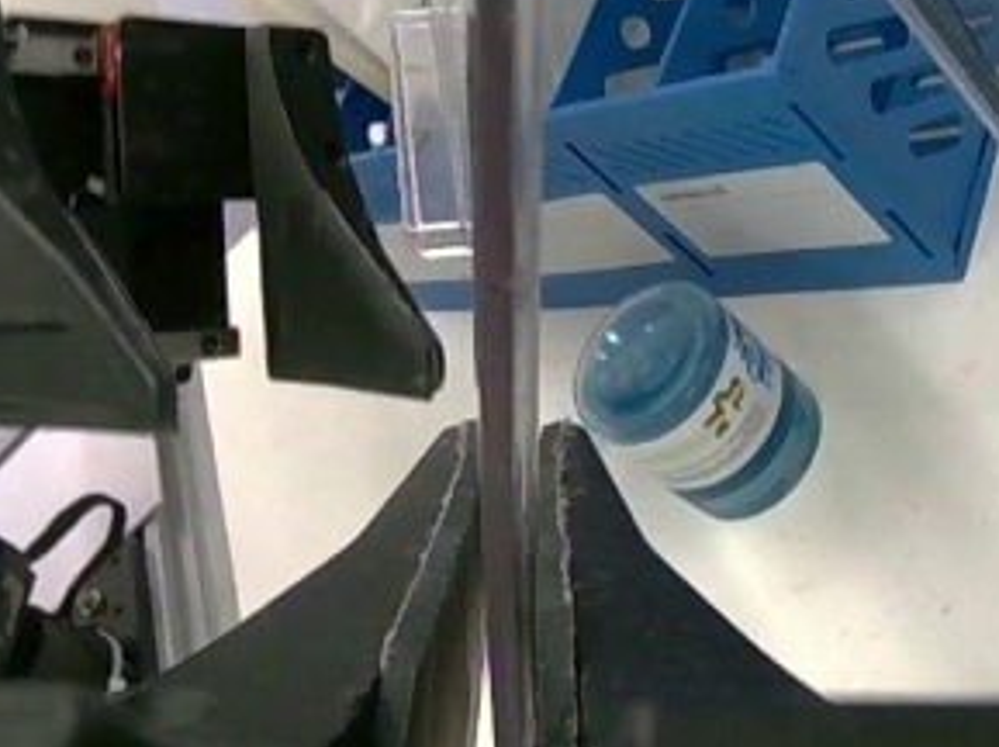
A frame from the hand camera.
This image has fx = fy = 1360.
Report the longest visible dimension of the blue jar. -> 9.2 centimetres
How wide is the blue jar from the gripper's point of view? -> 6.0 centimetres
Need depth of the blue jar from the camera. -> 46.5 centimetres
